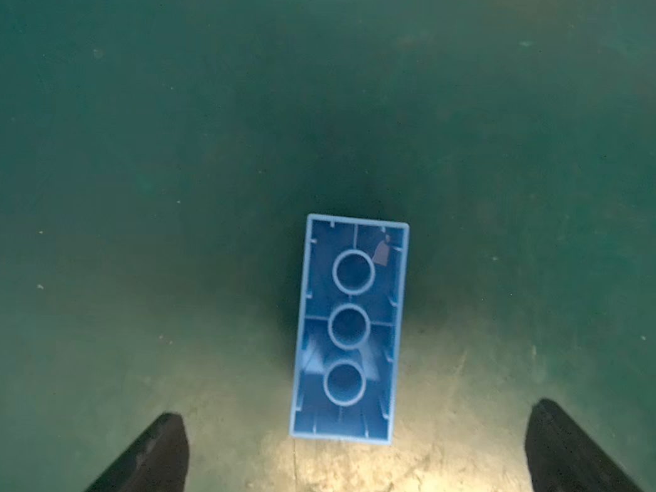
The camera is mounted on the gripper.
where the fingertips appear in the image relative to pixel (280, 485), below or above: above
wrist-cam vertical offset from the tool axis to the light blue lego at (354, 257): up: 0.3 inches
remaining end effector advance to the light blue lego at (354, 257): 2.0 inches
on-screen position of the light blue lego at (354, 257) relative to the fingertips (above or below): above
